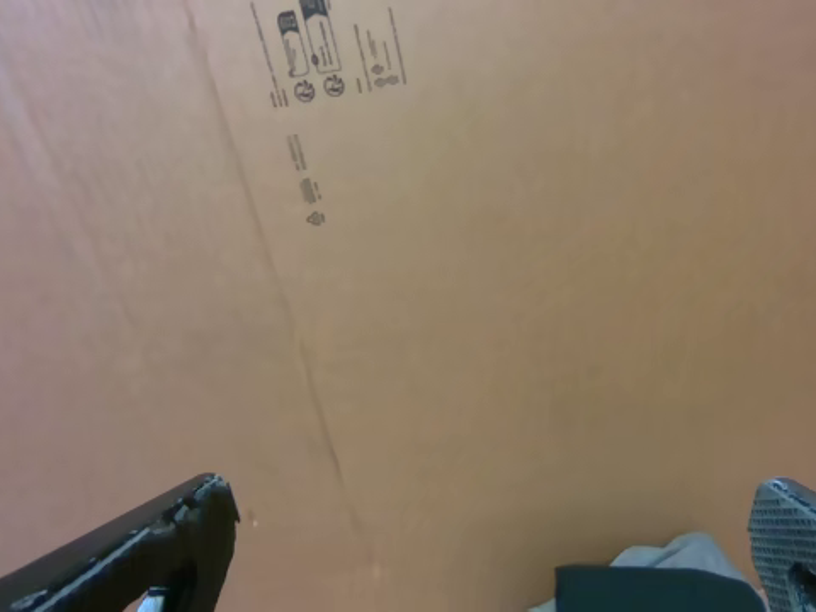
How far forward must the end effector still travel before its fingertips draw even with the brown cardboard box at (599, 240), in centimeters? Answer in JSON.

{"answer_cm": 41.9}

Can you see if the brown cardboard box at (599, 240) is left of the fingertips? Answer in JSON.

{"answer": false}

